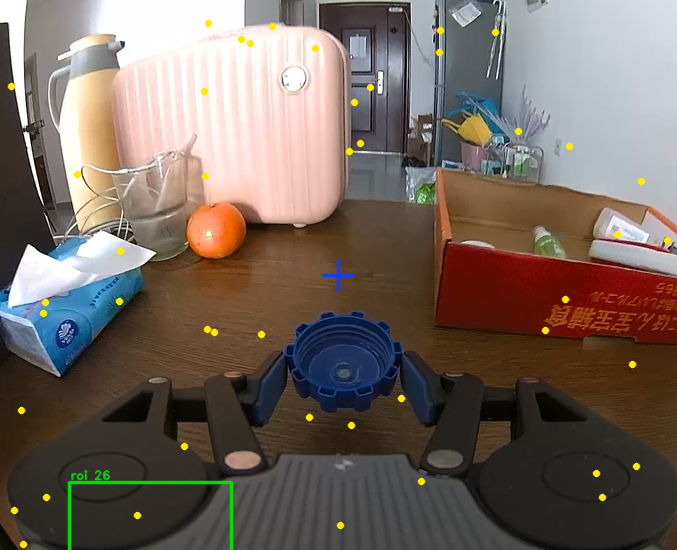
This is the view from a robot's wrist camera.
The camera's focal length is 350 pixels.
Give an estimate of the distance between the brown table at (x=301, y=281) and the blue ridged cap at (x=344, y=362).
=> 6.3 inches
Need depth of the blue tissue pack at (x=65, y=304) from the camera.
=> 7.8 inches
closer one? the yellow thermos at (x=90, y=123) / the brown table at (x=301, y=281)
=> the brown table
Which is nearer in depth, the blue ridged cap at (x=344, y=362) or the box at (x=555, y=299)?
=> the blue ridged cap
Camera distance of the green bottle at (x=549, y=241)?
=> 12.1 inches
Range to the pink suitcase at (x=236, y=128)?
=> 13.3 inches
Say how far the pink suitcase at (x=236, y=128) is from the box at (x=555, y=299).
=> 13.4 inches
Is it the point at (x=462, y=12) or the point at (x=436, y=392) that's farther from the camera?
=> the point at (x=462, y=12)
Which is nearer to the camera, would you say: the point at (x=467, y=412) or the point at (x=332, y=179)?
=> the point at (x=467, y=412)
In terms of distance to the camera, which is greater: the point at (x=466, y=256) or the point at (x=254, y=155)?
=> the point at (x=254, y=155)
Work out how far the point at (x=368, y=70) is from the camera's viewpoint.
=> 151.7 inches
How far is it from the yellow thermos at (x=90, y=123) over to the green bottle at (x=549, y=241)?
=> 23.4 inches
